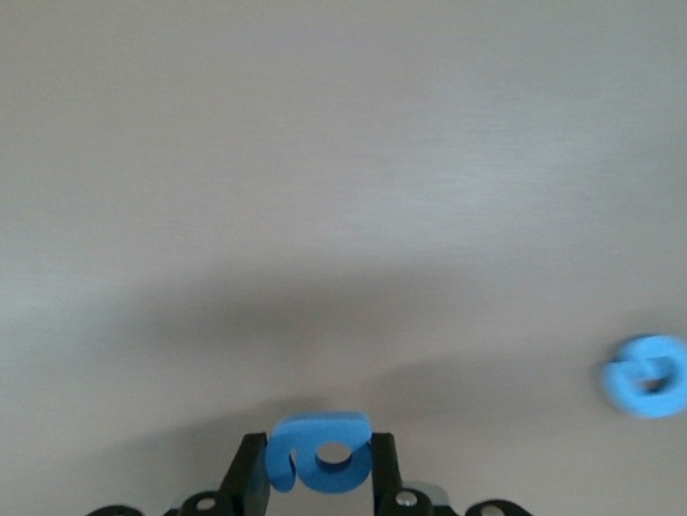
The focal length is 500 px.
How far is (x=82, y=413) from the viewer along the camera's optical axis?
20.4 centimetres

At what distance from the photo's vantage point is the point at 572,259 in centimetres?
18.9

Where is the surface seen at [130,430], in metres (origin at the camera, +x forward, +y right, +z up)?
(0.203, -0.089, -0.072)

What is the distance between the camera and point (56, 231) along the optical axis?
20.3cm

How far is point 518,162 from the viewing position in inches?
7.46

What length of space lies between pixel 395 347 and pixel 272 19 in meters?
0.14

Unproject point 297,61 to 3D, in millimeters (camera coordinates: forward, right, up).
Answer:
(194, -18, 76)

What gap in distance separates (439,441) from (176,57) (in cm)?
18.5

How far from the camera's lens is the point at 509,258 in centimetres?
19.1

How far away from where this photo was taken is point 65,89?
20.1 centimetres

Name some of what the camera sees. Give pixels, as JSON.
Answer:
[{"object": "blue letter", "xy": [320, 452]}]

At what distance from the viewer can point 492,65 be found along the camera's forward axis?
0.19 metres

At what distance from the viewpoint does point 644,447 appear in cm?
18.9

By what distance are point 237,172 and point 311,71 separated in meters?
0.05

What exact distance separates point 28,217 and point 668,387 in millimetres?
260
